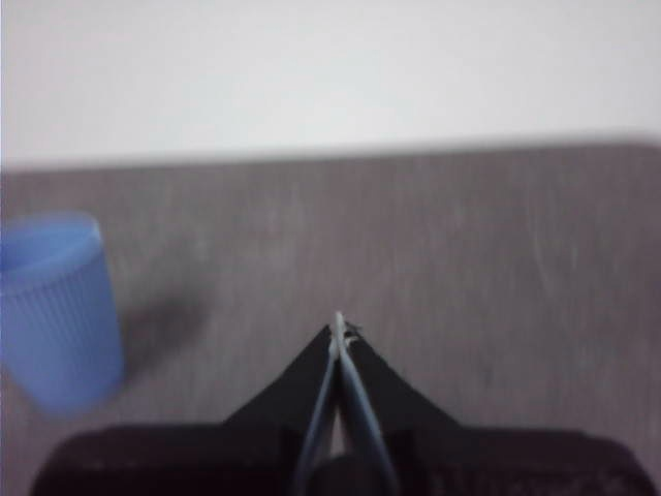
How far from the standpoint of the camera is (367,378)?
0.10 meters

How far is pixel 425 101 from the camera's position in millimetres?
698

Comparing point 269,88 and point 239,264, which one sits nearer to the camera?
point 239,264

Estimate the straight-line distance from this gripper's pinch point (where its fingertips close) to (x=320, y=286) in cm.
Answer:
25.3

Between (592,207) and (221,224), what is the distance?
382 mm

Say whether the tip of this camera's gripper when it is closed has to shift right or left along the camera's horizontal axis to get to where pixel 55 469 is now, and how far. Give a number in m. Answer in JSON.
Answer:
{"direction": "left", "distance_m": 0.032}

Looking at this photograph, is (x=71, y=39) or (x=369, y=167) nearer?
(x=369, y=167)

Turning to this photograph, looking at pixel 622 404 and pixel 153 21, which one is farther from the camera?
pixel 153 21

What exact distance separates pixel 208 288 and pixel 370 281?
0.14 metres

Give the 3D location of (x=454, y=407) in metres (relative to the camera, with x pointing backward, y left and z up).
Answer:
(-0.269, -0.067, -0.093)

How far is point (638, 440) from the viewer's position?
242 mm

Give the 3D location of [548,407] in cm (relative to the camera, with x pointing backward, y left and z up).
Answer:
(-26.4, -11.9, -9.1)

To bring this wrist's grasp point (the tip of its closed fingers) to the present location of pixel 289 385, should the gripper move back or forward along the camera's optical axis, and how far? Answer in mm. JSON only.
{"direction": "back", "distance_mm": 41}

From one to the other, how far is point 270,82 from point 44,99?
1.161ft

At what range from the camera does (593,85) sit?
67.2cm

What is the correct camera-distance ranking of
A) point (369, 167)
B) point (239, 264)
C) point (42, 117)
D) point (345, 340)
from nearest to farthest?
point (345, 340) < point (239, 264) < point (369, 167) < point (42, 117)

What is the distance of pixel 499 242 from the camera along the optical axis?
425 millimetres

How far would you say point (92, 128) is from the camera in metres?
0.74

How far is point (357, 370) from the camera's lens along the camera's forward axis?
101 millimetres

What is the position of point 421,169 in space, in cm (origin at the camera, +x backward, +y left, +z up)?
(-60.4, -10.8, 9.9)

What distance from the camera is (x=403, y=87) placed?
691 millimetres

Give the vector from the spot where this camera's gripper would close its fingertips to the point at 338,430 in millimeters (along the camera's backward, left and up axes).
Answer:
(-124, 0, -76)

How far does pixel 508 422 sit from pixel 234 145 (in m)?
0.61

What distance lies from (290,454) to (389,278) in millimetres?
326

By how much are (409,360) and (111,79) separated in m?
0.65

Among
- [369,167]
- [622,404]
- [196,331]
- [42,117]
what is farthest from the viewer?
[42,117]

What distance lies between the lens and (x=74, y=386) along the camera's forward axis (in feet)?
0.94
